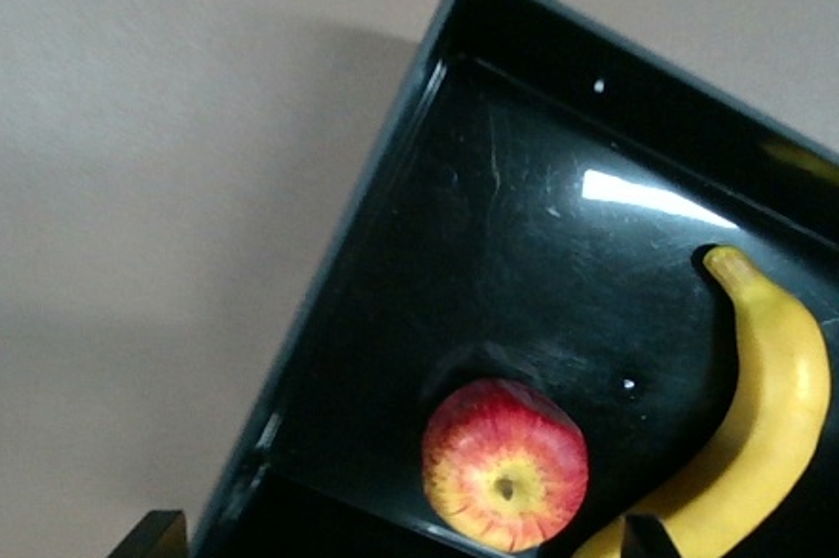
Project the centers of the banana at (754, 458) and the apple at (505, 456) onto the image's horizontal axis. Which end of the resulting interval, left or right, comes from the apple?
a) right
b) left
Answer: b
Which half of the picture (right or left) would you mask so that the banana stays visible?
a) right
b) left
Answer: b
